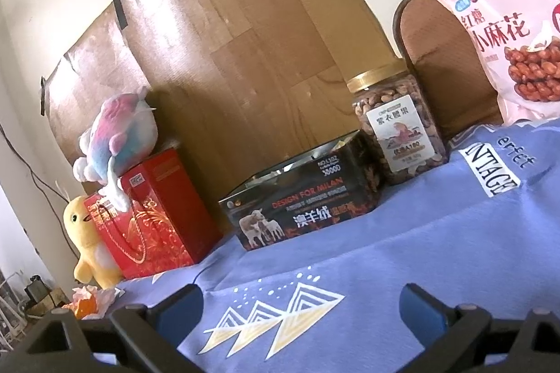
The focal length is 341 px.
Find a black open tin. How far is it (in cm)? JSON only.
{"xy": [299, 203], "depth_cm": 41.8}
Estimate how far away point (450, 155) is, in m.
0.41
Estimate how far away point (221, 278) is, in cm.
41.7
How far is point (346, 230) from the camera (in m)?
0.38
